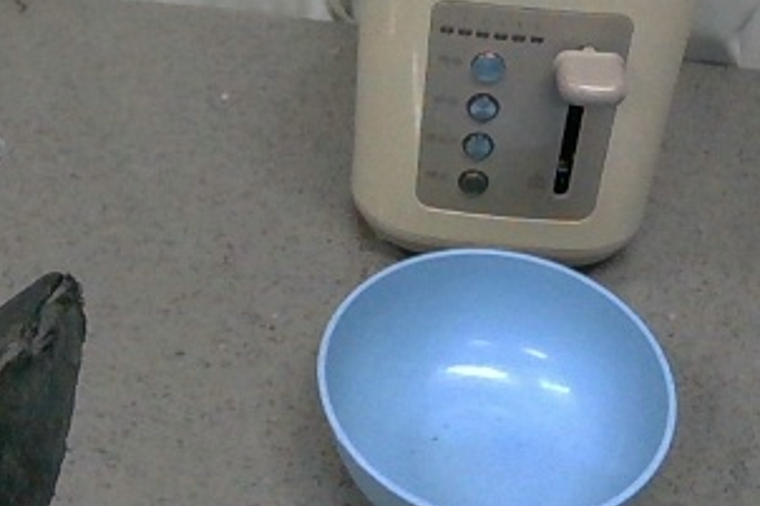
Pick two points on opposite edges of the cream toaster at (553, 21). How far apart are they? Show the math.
Physical span ≈ 14.2 cm
Edges: (359, 3), (687, 34)
Apparent span = √((687 - 359)² + (34 - 3)²) = 329 px
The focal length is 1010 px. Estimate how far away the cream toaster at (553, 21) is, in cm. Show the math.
Distance = focal length × physical span / apparent span = 1010 × 14.2 / 329 = 43.6 cm
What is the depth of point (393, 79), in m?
0.445
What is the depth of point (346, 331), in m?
0.396
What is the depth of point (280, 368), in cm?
44.4
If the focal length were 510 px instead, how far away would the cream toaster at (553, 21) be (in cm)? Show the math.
Distance = focal length × physical span / apparent span = 510 × 14.2 / 329 = 22.0 cm
